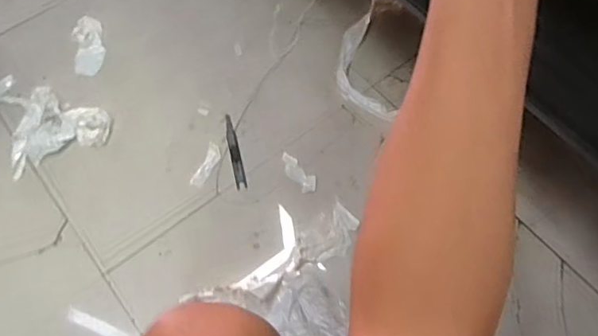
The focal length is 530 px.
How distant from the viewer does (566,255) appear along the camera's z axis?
2.883 ft

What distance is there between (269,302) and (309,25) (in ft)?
1.93

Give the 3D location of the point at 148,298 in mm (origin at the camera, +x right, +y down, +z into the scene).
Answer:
(-244, 210, 856)

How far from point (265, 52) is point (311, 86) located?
0.440 ft

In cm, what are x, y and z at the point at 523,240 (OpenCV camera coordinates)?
(37.4, 12.0, 88.5)

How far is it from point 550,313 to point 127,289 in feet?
2.23

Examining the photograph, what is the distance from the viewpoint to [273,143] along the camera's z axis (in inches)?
38.85

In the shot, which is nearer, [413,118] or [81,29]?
[413,118]

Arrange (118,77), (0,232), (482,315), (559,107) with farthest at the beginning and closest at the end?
(118,77) → (0,232) → (559,107) → (482,315)

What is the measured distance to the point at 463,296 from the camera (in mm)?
282

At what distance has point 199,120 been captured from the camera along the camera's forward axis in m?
1.02

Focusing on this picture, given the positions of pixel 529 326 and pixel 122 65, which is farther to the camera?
pixel 122 65

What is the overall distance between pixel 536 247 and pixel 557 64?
41.8cm

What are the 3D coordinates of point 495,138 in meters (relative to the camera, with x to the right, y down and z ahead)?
(0.106, -0.016, 0.289)

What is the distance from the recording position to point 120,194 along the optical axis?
0.95 m

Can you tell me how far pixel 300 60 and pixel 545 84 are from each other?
0.58 metres

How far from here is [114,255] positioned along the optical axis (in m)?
0.90

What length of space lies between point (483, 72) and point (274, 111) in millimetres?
752

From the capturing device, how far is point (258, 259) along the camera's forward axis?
887mm

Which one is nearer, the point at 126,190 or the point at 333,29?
the point at 126,190

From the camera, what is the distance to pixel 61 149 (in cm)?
98.7

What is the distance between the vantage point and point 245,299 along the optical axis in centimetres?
81.8

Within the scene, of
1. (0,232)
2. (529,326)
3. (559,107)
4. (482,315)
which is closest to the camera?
(482,315)
